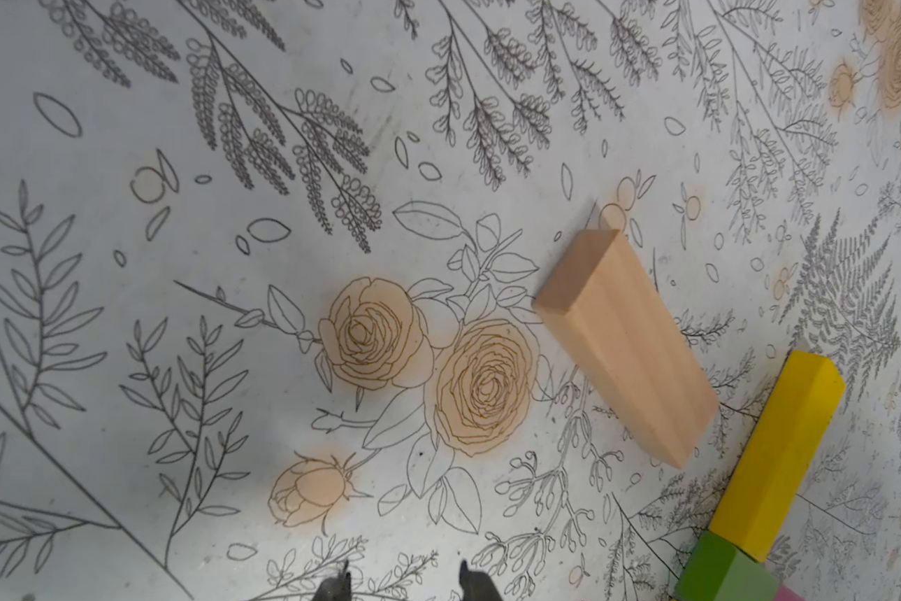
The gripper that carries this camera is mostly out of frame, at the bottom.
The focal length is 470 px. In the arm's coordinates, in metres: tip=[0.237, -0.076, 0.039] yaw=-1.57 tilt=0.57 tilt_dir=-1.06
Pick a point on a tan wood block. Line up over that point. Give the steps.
Tan wood block: pixel (626, 347)
Going straight down, the gripper lands at: (336, 511)
Offset right in the image ≈ 0.090 m
Offset up in the image ≈ 0.033 m
Image right, in the arm's axes = (cos(yaw), sin(yaw)) = (cos(-1.57), sin(-1.57)) = (0.001, -1.000)
Image up, in the arm's axes = (-sin(yaw), cos(yaw)) = (1.000, 0.001)
Move = offset right × image right + offset up × image up = 0.090 × (0.001, -1.000) + 0.033 × (1.000, 0.001) = (0.033, -0.090) m
New position = tip + move = (0.237, -0.076) + (0.033, -0.090) = (0.270, -0.166) m
Length of the move = √(0.033² + (-0.090)²) = 0.096 m
Lined up before moving (within 0.02 m)? 0.096 ≥ 0.02, so no
